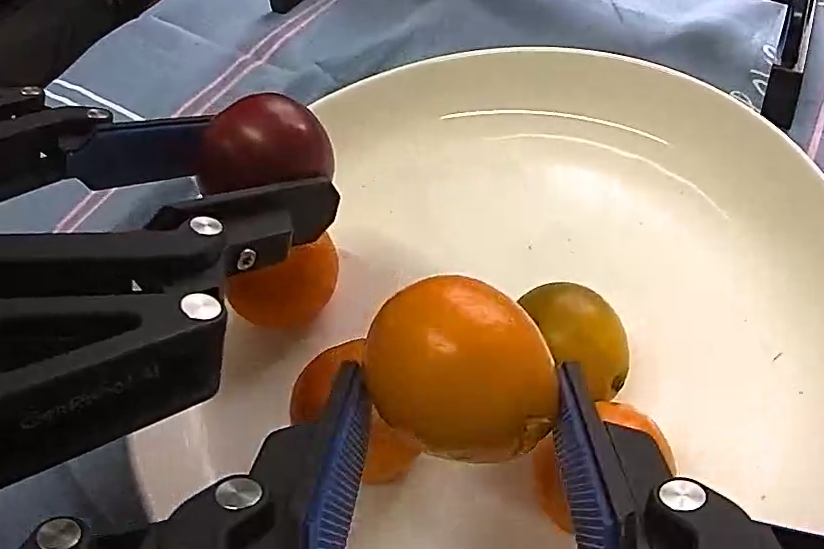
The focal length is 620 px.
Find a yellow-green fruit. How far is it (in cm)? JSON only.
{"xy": [578, 325], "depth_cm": 16.7}
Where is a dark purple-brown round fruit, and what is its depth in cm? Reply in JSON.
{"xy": [261, 140], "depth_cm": 14.9}
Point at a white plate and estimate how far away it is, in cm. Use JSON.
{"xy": [517, 167], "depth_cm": 25.7}
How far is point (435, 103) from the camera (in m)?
0.273
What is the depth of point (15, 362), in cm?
7.7
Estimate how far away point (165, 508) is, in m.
0.153
